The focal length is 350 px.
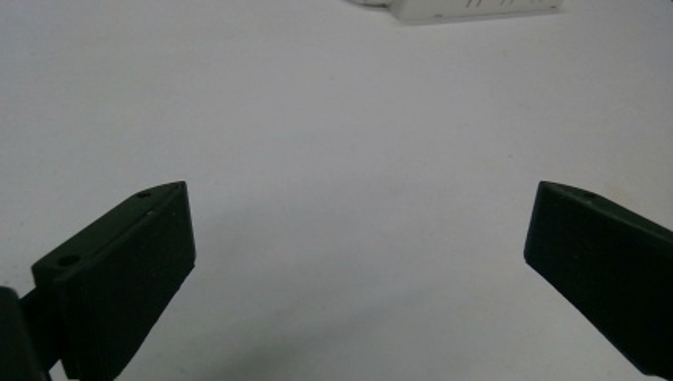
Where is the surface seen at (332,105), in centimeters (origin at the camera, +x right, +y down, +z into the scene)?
(-0.3, -5.0, 20.2)

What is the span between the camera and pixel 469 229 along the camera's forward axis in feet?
0.57

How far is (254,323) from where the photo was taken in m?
0.13

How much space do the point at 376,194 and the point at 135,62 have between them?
15.2cm

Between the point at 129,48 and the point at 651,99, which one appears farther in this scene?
the point at 651,99

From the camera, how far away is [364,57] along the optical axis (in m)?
0.23

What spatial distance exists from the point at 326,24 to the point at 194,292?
20.4cm

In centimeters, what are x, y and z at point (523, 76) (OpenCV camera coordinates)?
(14.3, -8.7, 26.2)

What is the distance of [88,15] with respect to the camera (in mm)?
203

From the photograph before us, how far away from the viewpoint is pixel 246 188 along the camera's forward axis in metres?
0.16

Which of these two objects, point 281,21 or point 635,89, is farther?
point 635,89

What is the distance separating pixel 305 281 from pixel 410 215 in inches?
2.45

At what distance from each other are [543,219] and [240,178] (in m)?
0.12

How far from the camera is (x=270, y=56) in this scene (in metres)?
0.22

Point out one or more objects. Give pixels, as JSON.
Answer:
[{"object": "power strip", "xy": [476, 7]}]

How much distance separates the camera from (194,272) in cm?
13.4

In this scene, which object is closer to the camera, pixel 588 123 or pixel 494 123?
pixel 494 123

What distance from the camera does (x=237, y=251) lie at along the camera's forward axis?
0.466 ft
